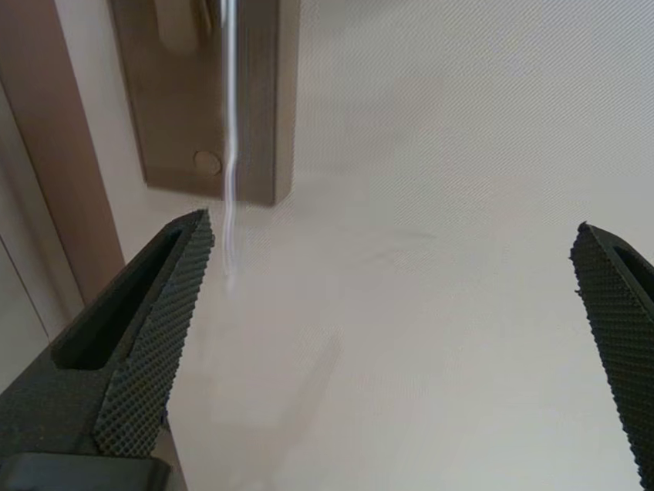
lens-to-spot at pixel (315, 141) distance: 24cm.
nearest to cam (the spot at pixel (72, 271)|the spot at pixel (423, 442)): The spot at pixel (423, 442).
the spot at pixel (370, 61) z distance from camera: 22cm.
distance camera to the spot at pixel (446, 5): 19cm.
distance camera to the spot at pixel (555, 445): 32cm.
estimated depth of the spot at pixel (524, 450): 33cm.
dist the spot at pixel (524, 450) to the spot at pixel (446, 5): 29cm.
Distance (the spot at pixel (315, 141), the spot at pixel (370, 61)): 5cm.
